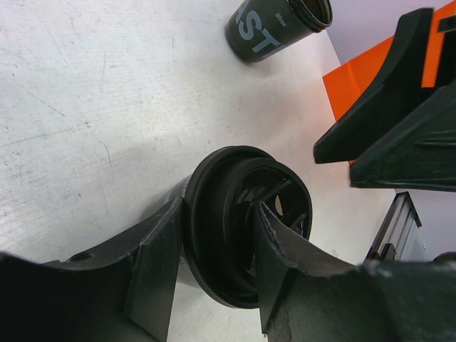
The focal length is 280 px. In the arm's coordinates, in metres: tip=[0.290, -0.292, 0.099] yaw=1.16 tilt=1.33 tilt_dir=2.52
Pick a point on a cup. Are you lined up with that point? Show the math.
Cup: pixel (263, 26)
Going straight down, the gripper lands at: (217, 206)
Error right in the picture ≈ 0.084 m
Error up in the picture ≈ 0.222 m
Picture right, in the arm's axes = (cos(yaw), sin(yaw)) = (cos(1.16), sin(1.16)) = (0.399, 0.917)
Picture up, in the arm's axes = (-sin(yaw), cos(yaw)) = (-0.917, 0.399)
Move = error right × picture right + error up × picture up = 0.084 × (0.399, 0.917) + 0.222 × (-0.917, 0.399) = (-0.170, 0.166) m
Goal = tip + move = (0.290, -0.292) + (-0.170, 0.166) = (0.120, -0.126) m
Length of the move = √((-0.170)² + 0.166²) = 0.238 m
Lined up (within 0.02 m)? 0.238 ≥ 0.02, so no
